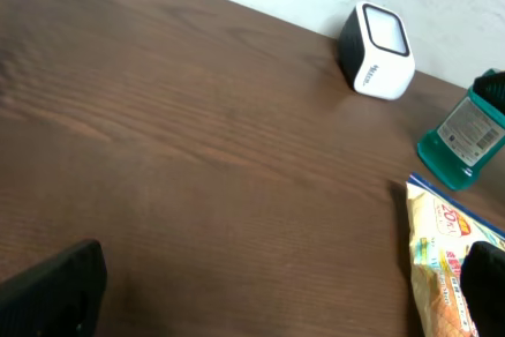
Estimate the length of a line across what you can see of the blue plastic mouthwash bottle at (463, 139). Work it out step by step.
True span ≈ 6.4 cm
Opposite edges: (443, 121), (488, 161)
Span in pixels = √((488 − 443)² + (161 − 121)²) = 60 px
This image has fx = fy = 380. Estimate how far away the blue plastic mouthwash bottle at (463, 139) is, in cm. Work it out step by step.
Distance from the camera = focal length × true span / span in pixels = 380 × 6.4 / 60 = 40.5 cm
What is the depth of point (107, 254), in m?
0.23
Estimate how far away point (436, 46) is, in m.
0.66
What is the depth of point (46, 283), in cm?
7.2
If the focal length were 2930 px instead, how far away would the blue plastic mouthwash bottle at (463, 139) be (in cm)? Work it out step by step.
Distance from the camera = focal length × true span / span in pixels = 2930 × 6.4 / 60 = 312.5 cm
